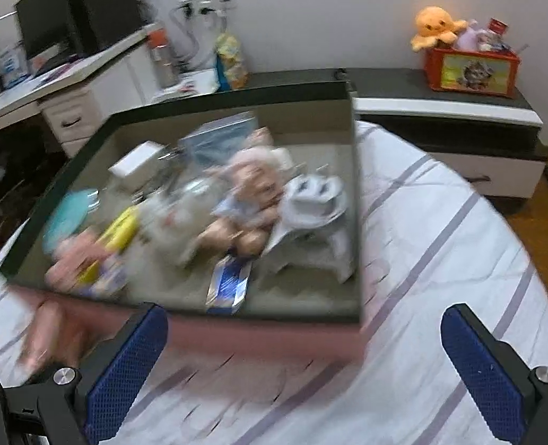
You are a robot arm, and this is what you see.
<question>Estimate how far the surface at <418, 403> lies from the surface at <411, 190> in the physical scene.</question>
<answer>16.6cm</answer>
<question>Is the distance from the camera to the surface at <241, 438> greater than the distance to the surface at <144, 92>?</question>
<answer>no</answer>
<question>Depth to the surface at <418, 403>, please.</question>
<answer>14.3cm</answer>
